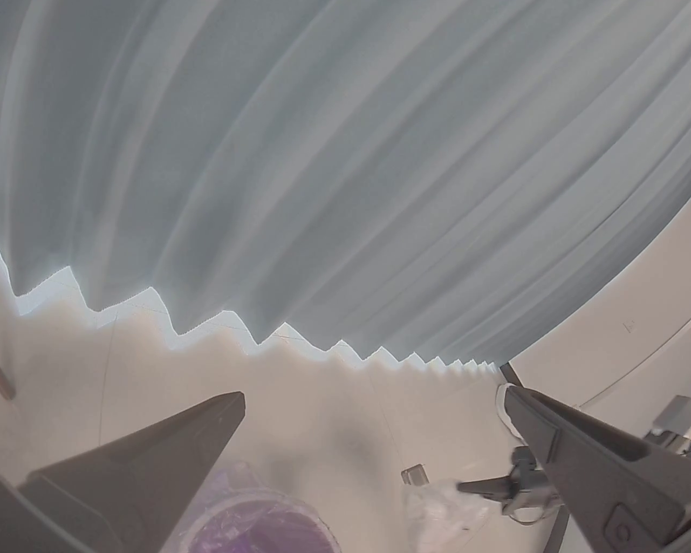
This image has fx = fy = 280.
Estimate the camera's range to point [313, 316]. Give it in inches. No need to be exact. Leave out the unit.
33

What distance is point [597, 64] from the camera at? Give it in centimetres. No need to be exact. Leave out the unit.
35

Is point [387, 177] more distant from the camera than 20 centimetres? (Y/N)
Y

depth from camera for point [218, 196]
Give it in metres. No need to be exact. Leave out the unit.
0.46

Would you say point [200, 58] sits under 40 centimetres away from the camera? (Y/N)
Y

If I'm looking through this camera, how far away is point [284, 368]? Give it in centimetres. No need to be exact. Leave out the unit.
78

